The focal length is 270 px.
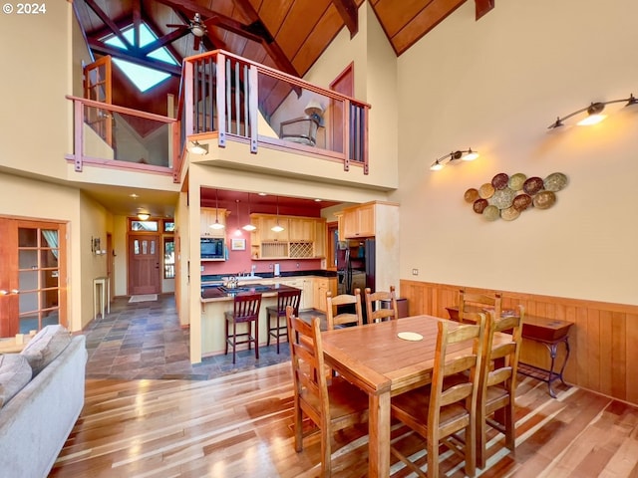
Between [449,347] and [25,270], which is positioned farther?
[25,270]

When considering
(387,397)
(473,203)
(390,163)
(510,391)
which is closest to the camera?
(387,397)

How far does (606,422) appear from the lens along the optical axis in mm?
2316

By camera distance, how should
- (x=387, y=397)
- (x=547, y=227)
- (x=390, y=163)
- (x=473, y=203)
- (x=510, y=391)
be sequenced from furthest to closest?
(x=390, y=163) → (x=473, y=203) → (x=547, y=227) → (x=510, y=391) → (x=387, y=397)

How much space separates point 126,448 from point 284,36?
746 cm

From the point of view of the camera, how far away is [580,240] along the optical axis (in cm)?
285

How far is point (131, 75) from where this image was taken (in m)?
8.09

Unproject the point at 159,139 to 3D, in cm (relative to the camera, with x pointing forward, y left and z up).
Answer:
(639, 379, 237)

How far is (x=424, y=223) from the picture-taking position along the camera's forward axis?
4.48 m

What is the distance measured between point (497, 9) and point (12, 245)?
744cm

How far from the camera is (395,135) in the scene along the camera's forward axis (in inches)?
194

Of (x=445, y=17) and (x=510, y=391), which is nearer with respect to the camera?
(x=510, y=391)

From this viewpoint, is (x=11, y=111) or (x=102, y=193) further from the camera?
(x=102, y=193)

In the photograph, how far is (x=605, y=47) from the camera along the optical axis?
270 cm

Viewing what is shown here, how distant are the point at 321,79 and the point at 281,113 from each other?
5.27 ft

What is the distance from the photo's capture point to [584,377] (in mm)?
2863

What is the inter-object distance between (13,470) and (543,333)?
4084 mm

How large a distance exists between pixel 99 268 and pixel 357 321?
627cm

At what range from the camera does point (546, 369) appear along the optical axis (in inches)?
123

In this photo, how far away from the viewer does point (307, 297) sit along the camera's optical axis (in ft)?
21.5

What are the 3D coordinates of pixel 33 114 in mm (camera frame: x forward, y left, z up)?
(3621, 3864, 1692)

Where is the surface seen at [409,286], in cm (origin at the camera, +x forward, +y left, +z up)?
(471, -159, -83)

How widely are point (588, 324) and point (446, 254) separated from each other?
67.6 inches
